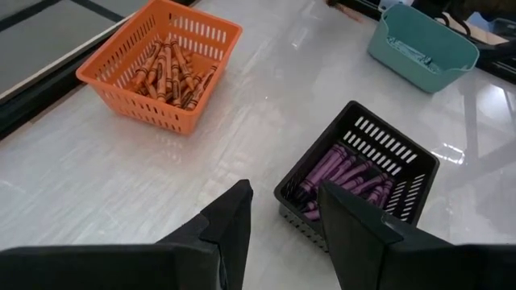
the black basket at [369, 138] left-right relation to gripper = right
the orange basket at [206, 35] left or right of hand = left
gripper line to the orange basket at [206, 35], vertical (wrist cam) (cm; positive means up) = 7.7
fingers to the black basket at [369, 138] forward along the gripper's pointing direction (cm) = 19.5
the orange basket at [206, 35] forward offset from the gripper tips along the gripper's pointing direction (cm) = 26.5
